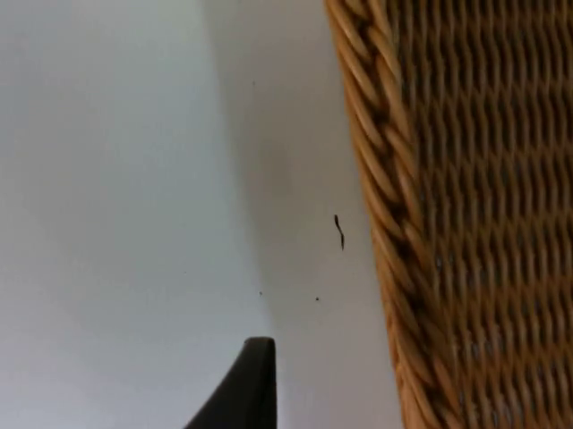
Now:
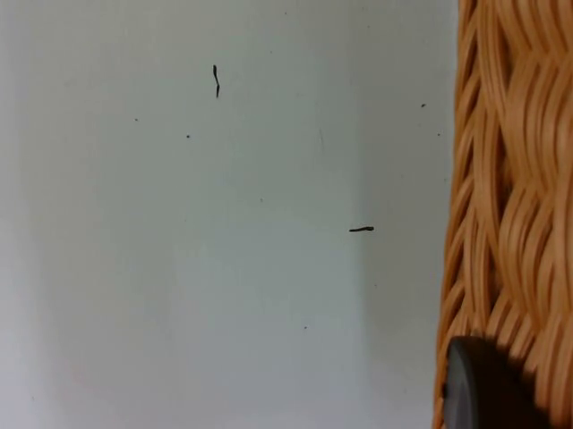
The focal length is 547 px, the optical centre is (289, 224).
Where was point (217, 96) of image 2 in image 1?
[343, 246]
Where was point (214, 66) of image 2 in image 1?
[337, 214]
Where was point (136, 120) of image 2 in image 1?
[260, 291]
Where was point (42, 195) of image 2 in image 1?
[173, 392]
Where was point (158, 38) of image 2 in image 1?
[273, 199]
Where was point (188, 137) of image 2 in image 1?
[318, 297]
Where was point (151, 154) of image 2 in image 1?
[280, 324]
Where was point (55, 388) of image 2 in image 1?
out of view
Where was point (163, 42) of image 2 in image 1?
[279, 201]
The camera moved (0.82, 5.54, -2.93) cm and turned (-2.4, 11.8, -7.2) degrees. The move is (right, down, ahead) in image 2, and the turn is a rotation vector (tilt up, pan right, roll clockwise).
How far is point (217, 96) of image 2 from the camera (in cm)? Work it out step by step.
In image 1: (343, 246)
Lens distortion: small
With the camera's turn undone = (343, 246) rotated by (2.4, -11.8, 7.2) degrees = (228, 223)
Parallax in y = 223 - 96 = 127 px
Pixels from centre = 223 - 224 = -1 px
Depth = (focal length × move down - pixels from centre × move ahead) / parallax = (547 × 5.54 - (-1) × (-2.93)) / 127 = (3030.38 - 2.93) / 127 = 3027.45 / 127 = 23.8 cm
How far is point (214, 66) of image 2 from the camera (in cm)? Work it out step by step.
In image 1: (337, 214)
Lens distortion: small
With the camera's turn undone = (337, 214) rotated by (2.4, -11.8, 7.2) degrees = (227, 190)
Parallax in y = 190 - 66 = 124 px
Pixels from centre = 190 - 224 = -34 px
Depth = (focal length × move down - pixels from centre × move ahead) / parallax = (547 × 5.54 - (-34) × (-2.93)) / 124 = (3030.38 - 99.62) / 124 = 2930.76 / 124 = 23.6 cm
